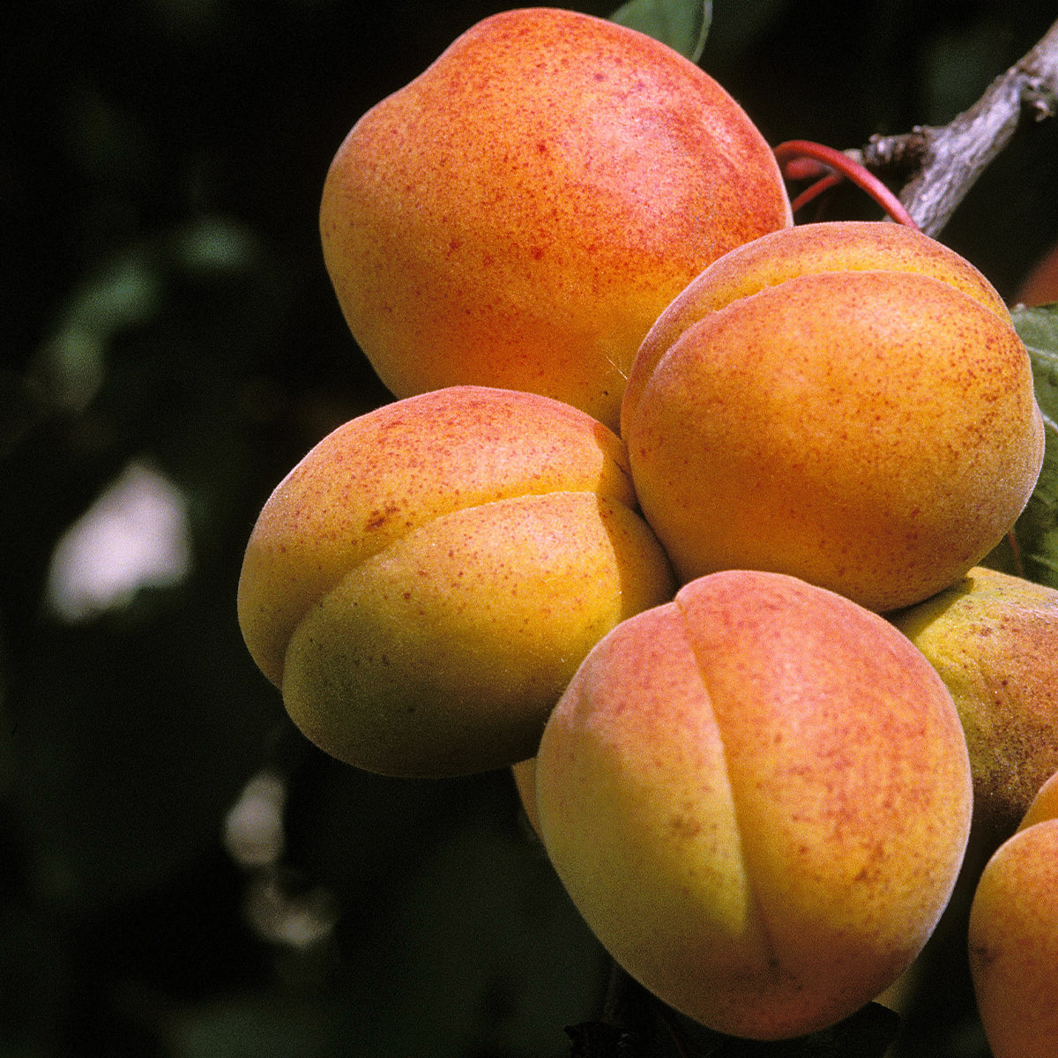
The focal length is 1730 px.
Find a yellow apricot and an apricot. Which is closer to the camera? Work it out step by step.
Yellow apricot: at (757, 802), depth ≈ 15.0 cm
Apricot: at (539, 207), depth ≈ 19.3 cm
Compare the depths: 15.0 < 19.3
Answer: yellow apricot
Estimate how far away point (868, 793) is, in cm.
15.1
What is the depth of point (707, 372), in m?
0.170
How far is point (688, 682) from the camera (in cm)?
15.5
